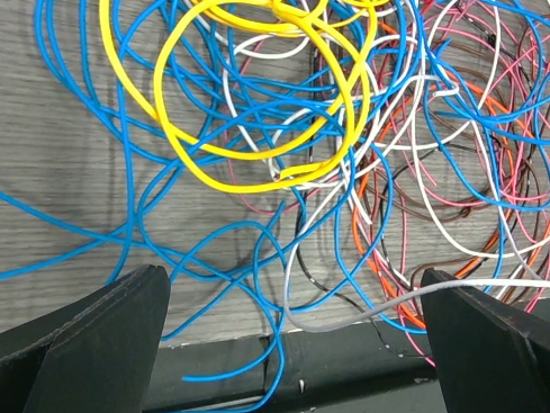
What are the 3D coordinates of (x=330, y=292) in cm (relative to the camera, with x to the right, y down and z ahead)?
(2.7, 4.2, 21.3)

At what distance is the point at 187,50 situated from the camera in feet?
0.586

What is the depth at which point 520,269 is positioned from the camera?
277 millimetres

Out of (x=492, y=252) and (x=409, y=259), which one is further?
(x=492, y=252)

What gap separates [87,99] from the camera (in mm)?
155

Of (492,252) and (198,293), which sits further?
(492,252)

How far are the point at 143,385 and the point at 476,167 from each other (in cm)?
21.2

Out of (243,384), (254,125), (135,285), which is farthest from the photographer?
(243,384)

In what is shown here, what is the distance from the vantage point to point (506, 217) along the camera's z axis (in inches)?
10.39

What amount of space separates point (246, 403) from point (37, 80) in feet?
0.546

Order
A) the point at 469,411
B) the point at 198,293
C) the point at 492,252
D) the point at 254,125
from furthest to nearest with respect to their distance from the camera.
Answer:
the point at 492,252 > the point at 198,293 > the point at 254,125 > the point at 469,411

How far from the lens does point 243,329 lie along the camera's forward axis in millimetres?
200

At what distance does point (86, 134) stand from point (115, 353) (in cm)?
9.1

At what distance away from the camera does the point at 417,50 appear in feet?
0.641

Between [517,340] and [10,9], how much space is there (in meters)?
0.179

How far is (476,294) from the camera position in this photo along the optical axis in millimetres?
108

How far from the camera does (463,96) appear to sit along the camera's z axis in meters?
0.238

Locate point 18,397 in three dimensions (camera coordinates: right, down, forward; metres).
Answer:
(-0.041, 0.031, 0.072)

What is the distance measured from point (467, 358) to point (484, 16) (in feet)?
0.684

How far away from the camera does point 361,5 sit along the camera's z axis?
0.573 feet

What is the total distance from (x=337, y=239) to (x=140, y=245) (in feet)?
0.291

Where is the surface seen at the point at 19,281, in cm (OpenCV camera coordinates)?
(-9.2, 2.7, 16.3)
